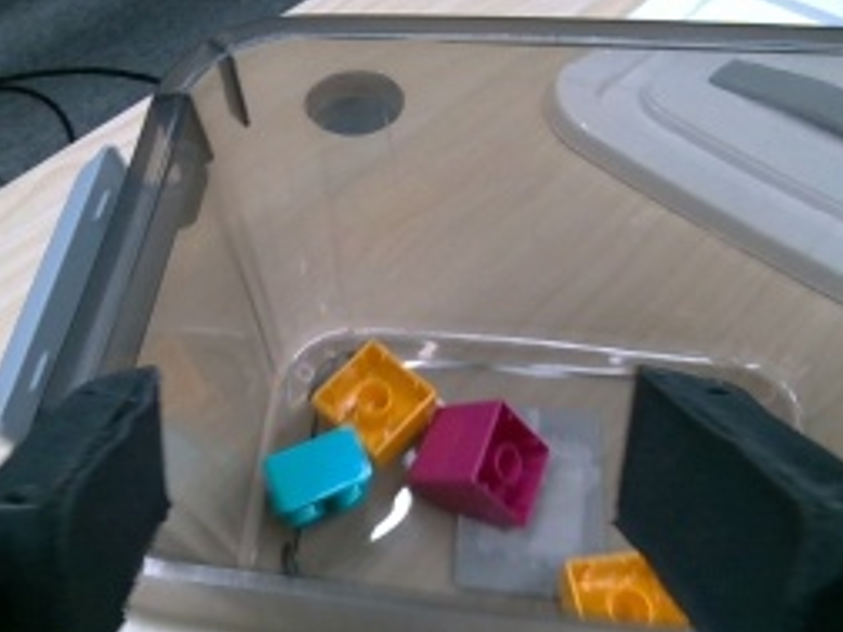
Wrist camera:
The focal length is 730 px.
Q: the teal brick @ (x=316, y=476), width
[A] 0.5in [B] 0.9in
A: [B] 0.9in
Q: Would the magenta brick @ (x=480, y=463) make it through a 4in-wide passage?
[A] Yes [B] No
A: [A] Yes
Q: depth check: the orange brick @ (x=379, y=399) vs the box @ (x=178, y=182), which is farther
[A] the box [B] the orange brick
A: [B] the orange brick
